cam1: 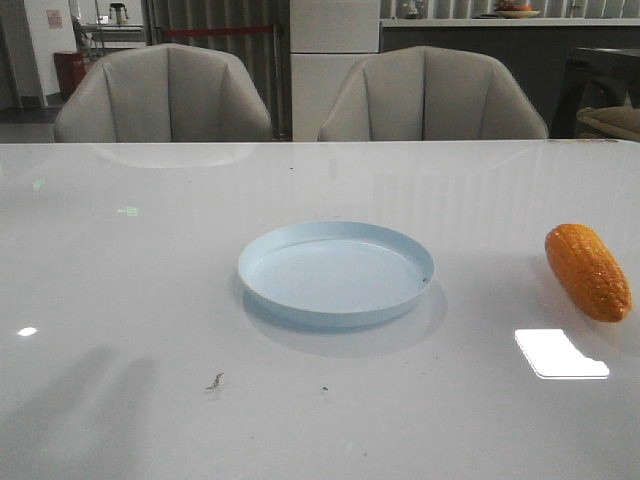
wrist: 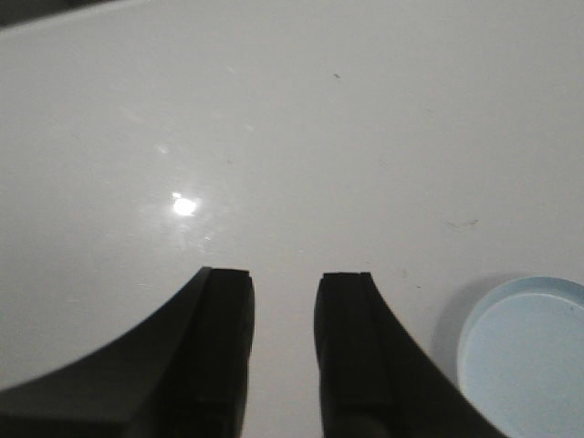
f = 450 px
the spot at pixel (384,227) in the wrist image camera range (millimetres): 469
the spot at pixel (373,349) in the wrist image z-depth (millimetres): 85
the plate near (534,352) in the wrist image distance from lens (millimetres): 419
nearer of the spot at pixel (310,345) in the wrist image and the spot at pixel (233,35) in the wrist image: spot at pixel (310,345) in the wrist image
